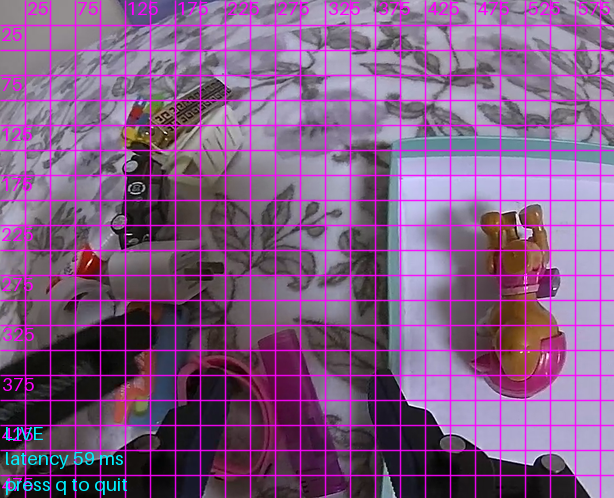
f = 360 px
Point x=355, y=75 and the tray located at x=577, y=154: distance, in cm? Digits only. 15
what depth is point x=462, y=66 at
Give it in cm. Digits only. 21
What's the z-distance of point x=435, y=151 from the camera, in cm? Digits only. 16
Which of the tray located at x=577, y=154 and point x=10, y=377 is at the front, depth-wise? point x=10, y=377
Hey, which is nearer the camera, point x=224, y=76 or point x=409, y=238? point x=409, y=238
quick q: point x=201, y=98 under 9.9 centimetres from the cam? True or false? false
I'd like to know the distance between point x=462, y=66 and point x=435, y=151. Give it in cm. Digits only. 11
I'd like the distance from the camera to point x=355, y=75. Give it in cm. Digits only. 23
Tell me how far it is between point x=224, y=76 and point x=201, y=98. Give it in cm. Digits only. 6
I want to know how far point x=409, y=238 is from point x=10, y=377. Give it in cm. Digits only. 17
